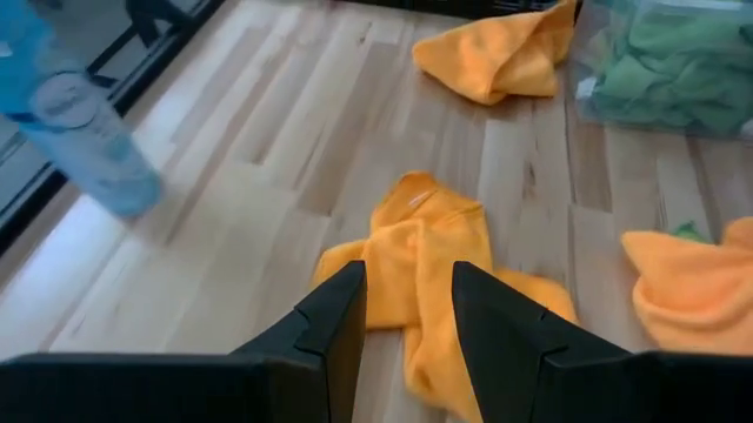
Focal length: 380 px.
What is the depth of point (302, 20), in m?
0.55
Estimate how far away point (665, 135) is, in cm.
42.8
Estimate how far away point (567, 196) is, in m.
0.38
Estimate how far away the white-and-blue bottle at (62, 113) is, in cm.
26.6
